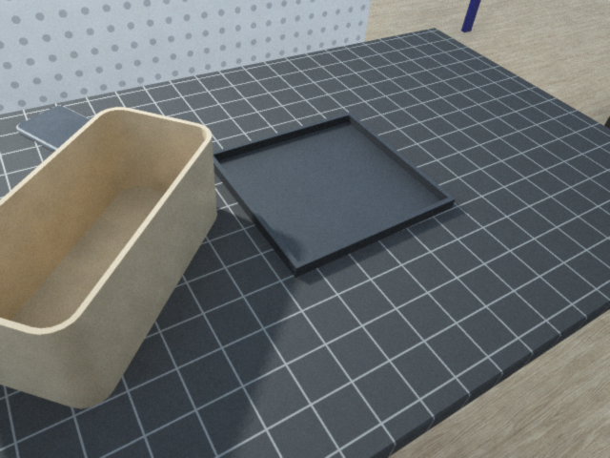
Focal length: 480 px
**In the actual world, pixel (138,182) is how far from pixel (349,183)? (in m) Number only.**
0.254

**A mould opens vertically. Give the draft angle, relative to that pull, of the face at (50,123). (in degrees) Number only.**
90

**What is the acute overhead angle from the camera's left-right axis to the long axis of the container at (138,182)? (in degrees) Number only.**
75

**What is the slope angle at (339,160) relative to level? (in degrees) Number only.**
0

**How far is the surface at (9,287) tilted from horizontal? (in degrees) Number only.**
90

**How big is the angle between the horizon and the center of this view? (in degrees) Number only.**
45

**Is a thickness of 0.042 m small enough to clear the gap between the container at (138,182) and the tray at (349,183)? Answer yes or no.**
no

